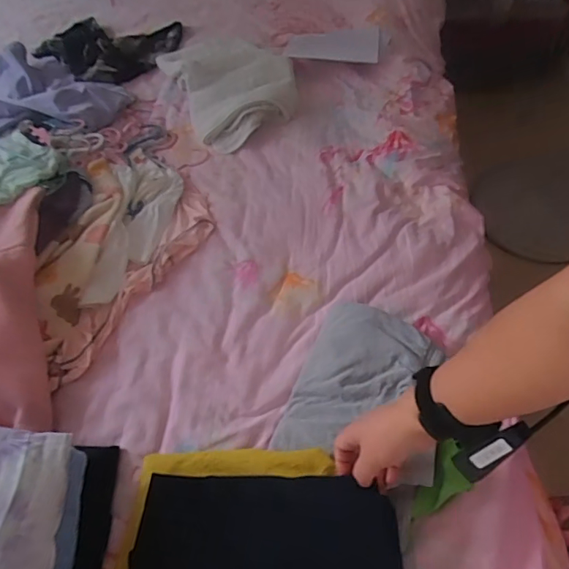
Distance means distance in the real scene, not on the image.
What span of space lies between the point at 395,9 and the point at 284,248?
0.742m

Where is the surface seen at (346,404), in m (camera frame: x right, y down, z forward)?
(0.079, 0.153, 0.615)

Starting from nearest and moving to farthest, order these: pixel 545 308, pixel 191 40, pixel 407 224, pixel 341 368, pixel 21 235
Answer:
pixel 545 308 < pixel 341 368 < pixel 21 235 < pixel 407 224 < pixel 191 40

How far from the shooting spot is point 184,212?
0.859 metres

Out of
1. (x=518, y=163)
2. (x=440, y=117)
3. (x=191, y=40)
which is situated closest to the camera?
(x=440, y=117)

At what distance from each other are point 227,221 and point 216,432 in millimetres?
382

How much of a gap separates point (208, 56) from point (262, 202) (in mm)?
412

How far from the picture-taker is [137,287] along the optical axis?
76.6 cm

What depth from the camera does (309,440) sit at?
0.593 metres

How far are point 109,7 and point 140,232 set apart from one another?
0.766m

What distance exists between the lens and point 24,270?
708 millimetres

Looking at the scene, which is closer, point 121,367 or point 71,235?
point 121,367

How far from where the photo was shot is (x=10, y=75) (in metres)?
1.018

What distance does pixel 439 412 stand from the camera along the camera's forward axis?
43.0 cm

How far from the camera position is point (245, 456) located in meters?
0.580

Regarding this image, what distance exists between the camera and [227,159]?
95.2 cm

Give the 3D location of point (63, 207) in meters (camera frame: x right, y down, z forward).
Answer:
(-0.366, -0.128, 0.797)

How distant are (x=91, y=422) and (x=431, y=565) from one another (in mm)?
456

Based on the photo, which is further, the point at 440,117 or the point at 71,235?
the point at 440,117

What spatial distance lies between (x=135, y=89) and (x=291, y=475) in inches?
34.72

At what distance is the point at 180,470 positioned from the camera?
585 millimetres

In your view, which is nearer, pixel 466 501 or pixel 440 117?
pixel 466 501

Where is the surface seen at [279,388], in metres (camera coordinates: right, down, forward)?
(-0.007, 0.146, 0.674)
